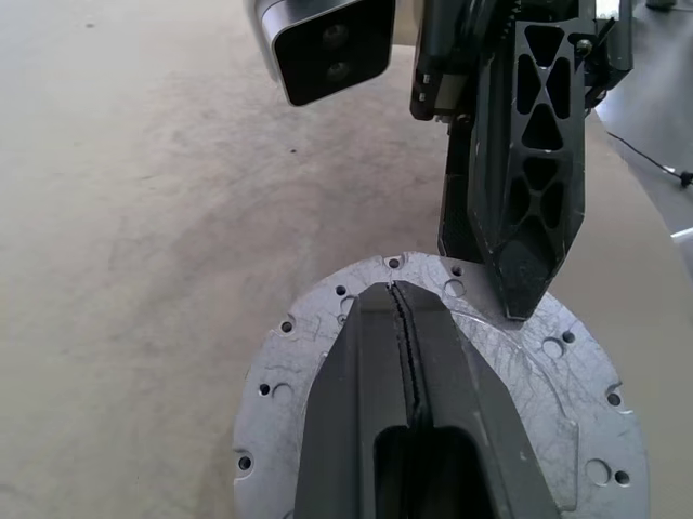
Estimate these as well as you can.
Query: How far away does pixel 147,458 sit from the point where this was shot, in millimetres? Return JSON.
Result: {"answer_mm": 121}
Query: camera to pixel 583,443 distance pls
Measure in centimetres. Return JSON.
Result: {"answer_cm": 9.3}
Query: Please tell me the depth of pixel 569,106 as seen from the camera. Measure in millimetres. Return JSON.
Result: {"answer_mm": 101}
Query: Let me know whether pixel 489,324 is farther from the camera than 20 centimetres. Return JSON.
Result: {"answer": false}
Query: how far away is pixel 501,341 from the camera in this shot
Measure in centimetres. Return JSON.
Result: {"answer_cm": 10.9}
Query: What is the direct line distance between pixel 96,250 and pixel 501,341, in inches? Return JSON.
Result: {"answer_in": 6.1}
